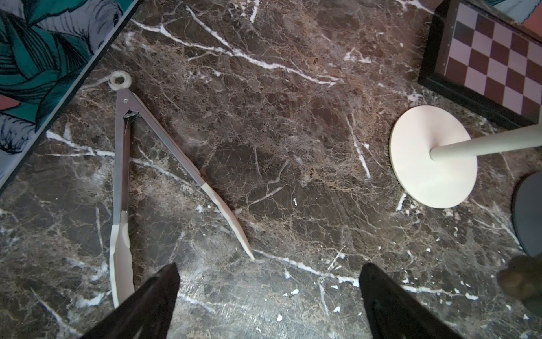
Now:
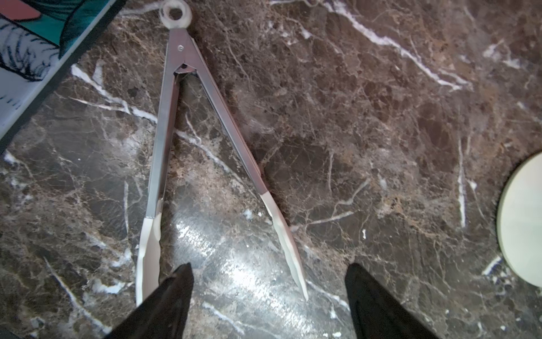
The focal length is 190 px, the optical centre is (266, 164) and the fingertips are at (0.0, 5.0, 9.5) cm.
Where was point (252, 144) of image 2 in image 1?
[193, 155]
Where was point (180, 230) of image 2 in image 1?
[146, 235]
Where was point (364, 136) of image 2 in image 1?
[276, 130]
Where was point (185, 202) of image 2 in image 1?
[147, 212]
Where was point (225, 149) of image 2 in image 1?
[173, 163]
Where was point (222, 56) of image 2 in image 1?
[159, 101]
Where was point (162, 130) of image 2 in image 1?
[118, 159]
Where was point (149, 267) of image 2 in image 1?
[121, 267]
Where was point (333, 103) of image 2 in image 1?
[247, 113]
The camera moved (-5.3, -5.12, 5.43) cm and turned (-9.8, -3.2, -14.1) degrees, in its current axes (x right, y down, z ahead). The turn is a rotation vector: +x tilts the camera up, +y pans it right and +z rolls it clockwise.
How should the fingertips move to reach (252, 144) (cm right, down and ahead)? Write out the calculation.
In image 1: (193, 155)
Lens distortion: small
Corrected for the turn = (193, 155) rotated by (9.8, 3.2, 14.1) degrees = (211, 106)
Disparity in x = 211 − 252 = -41 px
Pixels from centre = 211 − 266 = -55 px
Depth = (focal length × move right − pixels from centre × move ahead) ÷ disparity = (190 × (-5.3) − (-55) × 5.43) ÷ (-41) = (-1007 − (-298.65)) ÷ (-41) = -708.35 ÷ (-41) = 17.3 cm
Right of the camera = (x − centre x) × depth ÷ focal length = (252 − 266) × 17.3 ÷ 190 = -1.3 cm
Down from the camera = (y − centre y) × depth ÷ focal length = (144 − 164) × 17.3 ÷ 190 = -1.8 cm
From the fingertips = (right, down, depth) − fingertips = (-1.3, -1.8, 17.3) − (0.0, 5.0, 9.5) = (-1.3, -6.8, 7.8) cm
Between the fingers? no
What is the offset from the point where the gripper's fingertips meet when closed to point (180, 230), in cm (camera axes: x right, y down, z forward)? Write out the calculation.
In image 1: (146, 235)
Lens distortion: small
Corrected for the turn = (146, 235) rotated by (9.8, 3.2, 14.1) degrees = (155, 171)
Disparity in y = 171 − 230 = -59 px
Pixels from centre = 171 − 164 = 7 px
Depth = (focal length × move down − pixels from centre × move ahead) ÷ disparity = (190 × (-5.12) − 7 × 5.43) ÷ (-59) = (-972.8 − 38.01) ÷ (-59) = -1010.81 ÷ (-59) = 17.1 cm
Right of the camera ≈ -7.8 cm
Down from the camera ≈ 5.6 cm
From the fingertips = (right, down, depth) − fingertips = (-7.8, 5.6, 17.1) − (0.0, 5.0, 9.5) = (-7.8, 0.6, 7.6) cm
Between the fingers? no
